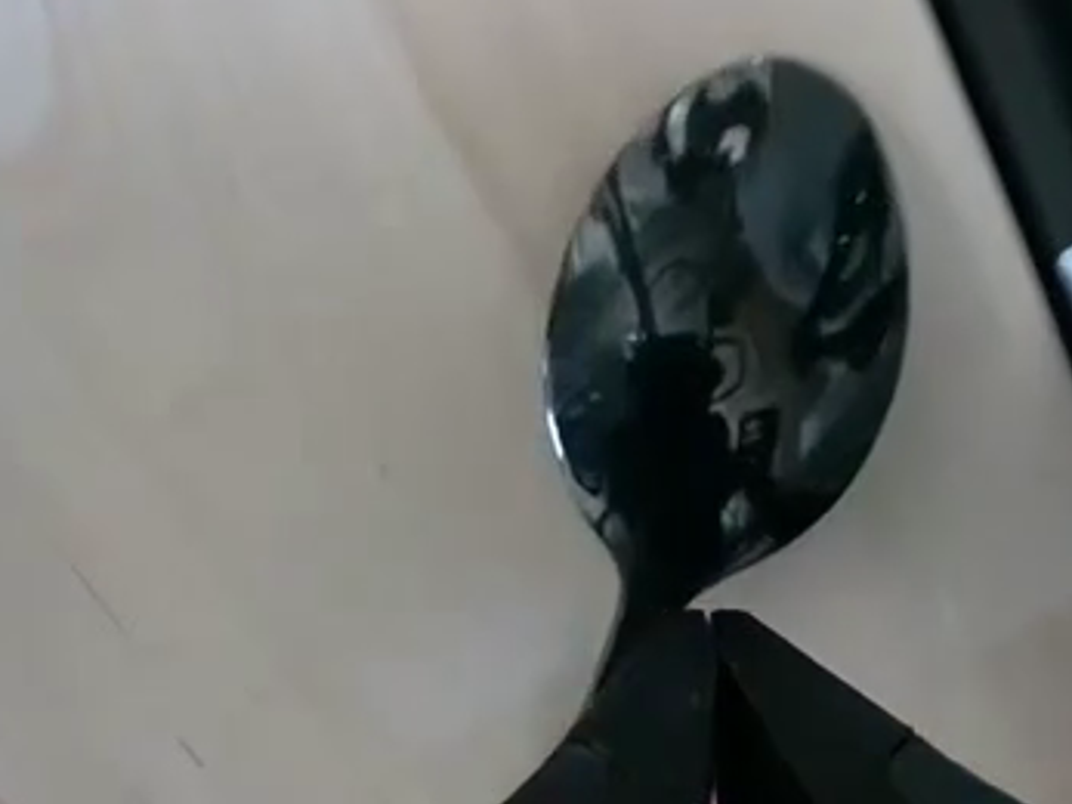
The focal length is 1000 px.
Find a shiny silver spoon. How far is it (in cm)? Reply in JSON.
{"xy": [727, 323], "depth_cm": 11.3}
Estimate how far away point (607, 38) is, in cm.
10.6
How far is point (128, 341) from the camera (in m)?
0.110
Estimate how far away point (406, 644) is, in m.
0.124
